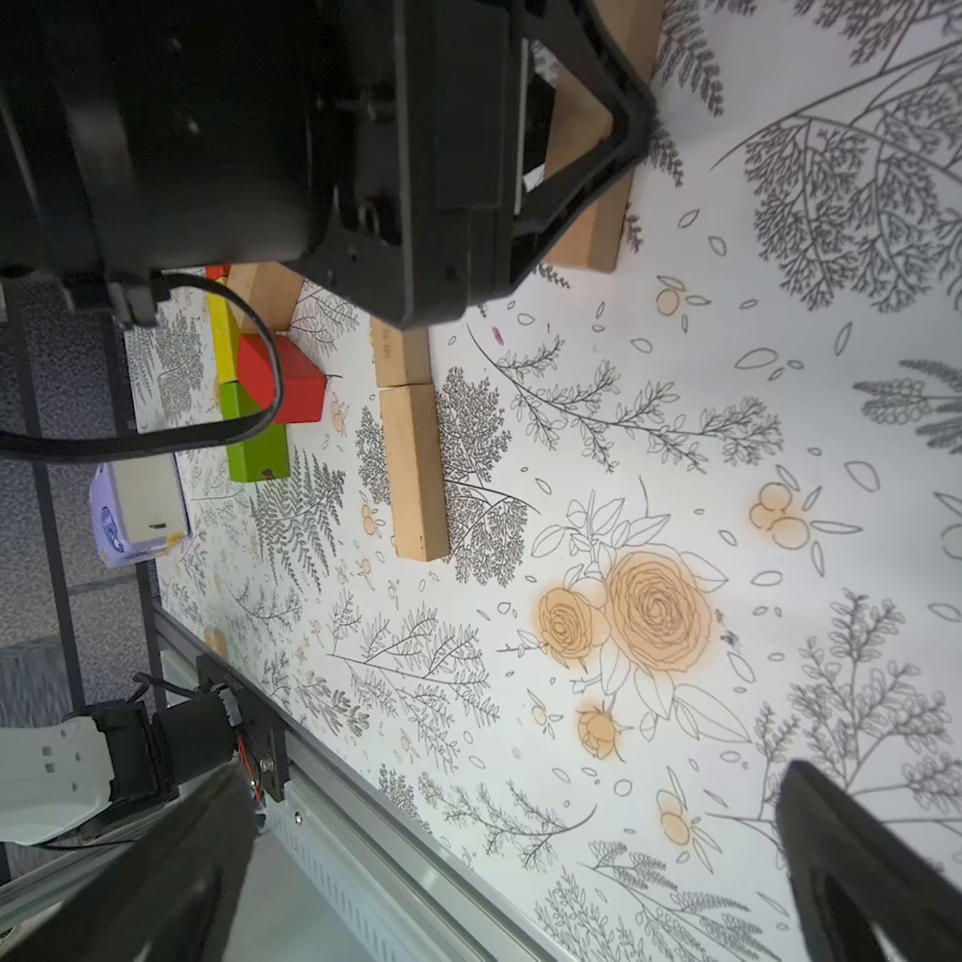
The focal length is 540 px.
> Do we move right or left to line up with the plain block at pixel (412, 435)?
The answer is left.
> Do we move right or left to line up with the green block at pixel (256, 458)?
The answer is left.
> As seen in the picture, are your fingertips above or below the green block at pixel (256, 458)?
The fingertips appear below the green block at pixel (256, 458) in the picture.
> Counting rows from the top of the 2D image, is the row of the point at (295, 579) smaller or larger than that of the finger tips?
The row number is smaller for the point at (295, 579).
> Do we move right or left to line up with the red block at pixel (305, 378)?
The answer is left.
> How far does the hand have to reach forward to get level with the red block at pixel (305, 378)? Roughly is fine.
9 in from the fingertips.
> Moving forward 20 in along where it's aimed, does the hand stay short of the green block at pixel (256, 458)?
no
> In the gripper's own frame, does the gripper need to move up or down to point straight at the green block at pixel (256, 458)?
Move down.
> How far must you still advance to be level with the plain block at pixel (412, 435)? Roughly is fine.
That'd be 6 in.
